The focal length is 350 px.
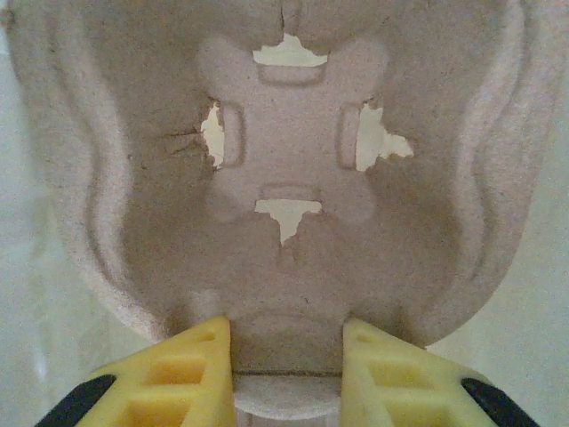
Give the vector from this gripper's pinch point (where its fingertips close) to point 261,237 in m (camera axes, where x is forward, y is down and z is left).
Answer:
(0.015, -0.026, 0.008)

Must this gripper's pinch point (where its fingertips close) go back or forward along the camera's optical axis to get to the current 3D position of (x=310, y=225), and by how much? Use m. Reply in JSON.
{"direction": "forward", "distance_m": 0.022}

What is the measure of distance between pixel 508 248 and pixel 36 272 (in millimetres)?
352

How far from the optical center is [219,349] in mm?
74

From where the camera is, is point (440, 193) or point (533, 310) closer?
point (440, 193)

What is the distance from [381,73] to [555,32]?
0.145 feet

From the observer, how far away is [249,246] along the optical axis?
10.5cm

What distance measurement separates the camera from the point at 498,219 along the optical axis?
0.250 ft

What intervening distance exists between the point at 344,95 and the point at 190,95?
1.88 inches

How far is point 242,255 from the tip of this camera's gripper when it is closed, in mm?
26

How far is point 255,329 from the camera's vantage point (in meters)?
0.084

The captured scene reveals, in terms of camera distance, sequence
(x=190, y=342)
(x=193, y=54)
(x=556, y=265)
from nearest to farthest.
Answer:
(x=190, y=342) < (x=193, y=54) < (x=556, y=265)

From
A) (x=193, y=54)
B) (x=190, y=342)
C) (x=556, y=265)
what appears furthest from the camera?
(x=556, y=265)

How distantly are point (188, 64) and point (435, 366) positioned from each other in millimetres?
97

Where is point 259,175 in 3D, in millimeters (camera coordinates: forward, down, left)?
(118, -13, 8)

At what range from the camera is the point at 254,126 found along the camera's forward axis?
113 millimetres

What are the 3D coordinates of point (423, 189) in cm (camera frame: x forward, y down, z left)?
(8.8, -0.6, -3.6)

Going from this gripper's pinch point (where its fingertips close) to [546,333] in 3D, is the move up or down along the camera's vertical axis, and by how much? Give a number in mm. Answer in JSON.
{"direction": "down", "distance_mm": 64}

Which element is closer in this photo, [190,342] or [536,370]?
[190,342]

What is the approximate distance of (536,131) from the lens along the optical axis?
7.1 cm

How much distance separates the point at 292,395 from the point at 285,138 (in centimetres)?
7.6

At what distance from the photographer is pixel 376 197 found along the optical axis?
11.3 cm

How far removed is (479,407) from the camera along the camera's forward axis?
0.055 metres

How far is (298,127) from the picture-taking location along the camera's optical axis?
4.50 inches

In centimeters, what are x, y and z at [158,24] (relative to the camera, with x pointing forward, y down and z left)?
(8.4, -4.6, 3.0)

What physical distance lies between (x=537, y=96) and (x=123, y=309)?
102 mm
